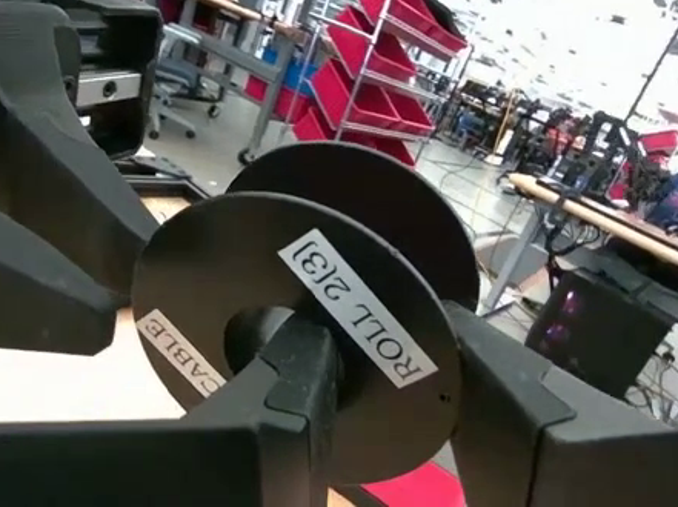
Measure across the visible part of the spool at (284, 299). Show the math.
Real size: about 6.2 cm
Edges: (180, 212), (448, 437)
Size in pixels = sqrt((448 - 180)^2 + (437 - 212)^2) = 350 px
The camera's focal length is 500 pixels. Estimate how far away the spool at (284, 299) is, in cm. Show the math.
Depth = focal length * real size / size in pixels = 500 * 6.2 / 350 = 8.9 cm
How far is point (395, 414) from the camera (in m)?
0.09
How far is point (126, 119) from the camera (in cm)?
18.6
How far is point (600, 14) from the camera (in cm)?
434.3
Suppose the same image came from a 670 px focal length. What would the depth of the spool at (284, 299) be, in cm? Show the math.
Depth = focal length * real size / size in pixels = 670 * 6.2 / 350 = 11.9 cm
